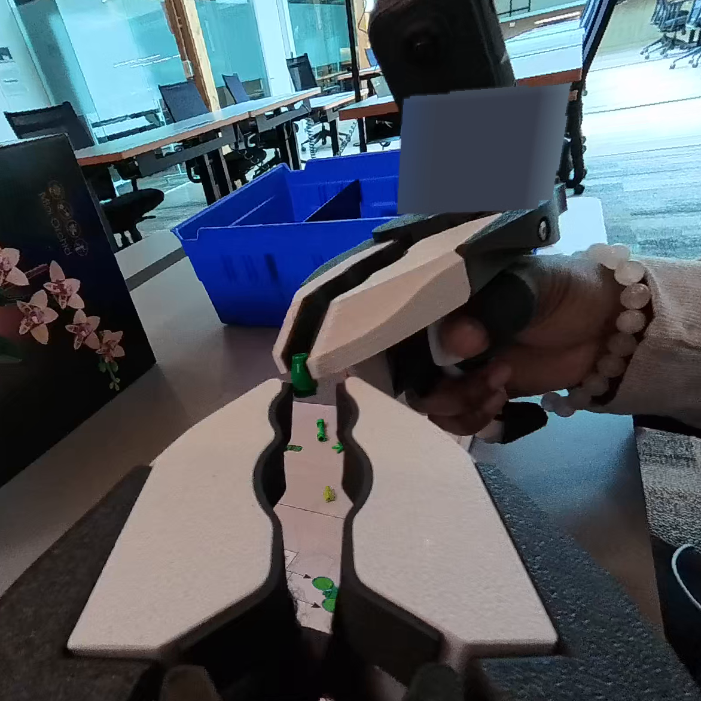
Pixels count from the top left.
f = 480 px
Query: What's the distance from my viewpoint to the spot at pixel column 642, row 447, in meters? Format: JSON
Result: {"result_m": 1.252}
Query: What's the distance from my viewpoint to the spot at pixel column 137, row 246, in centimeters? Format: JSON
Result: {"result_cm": 87.6}
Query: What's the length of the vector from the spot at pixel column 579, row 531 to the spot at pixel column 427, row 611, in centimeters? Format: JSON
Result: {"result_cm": 18.9}
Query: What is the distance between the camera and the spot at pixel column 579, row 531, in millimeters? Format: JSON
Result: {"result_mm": 221}
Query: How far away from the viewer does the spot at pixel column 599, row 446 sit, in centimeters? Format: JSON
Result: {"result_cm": 26.8}
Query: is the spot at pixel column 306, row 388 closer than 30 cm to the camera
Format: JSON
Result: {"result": true}
